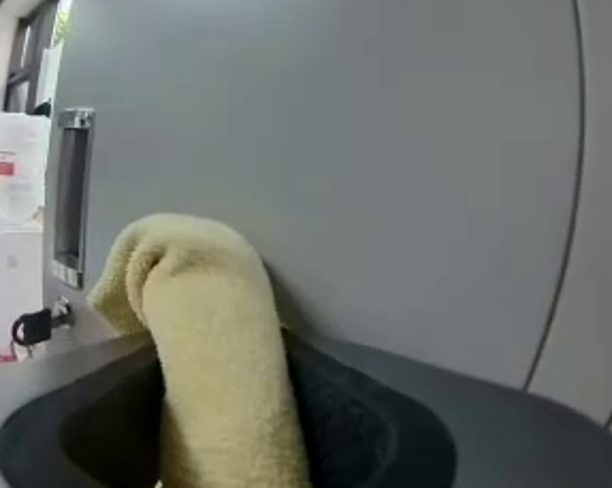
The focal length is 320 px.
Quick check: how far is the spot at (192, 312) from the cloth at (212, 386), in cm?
2
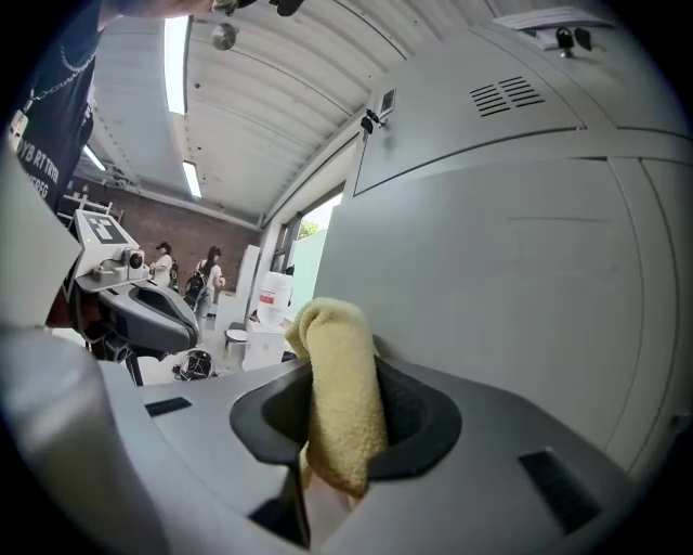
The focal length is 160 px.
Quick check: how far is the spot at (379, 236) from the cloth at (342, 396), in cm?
13
